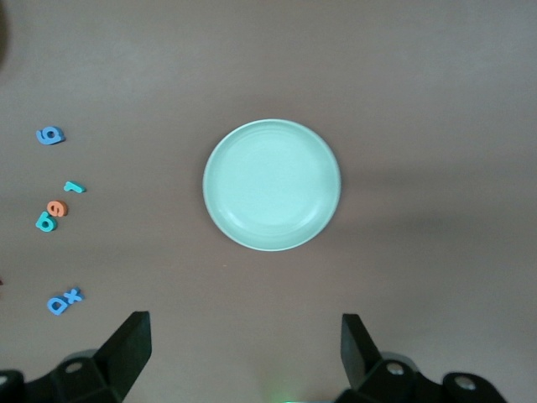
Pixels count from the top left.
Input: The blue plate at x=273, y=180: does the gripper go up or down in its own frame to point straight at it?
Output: up
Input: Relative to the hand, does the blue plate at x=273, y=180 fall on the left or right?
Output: right
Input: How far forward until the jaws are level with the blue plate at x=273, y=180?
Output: 33.9cm
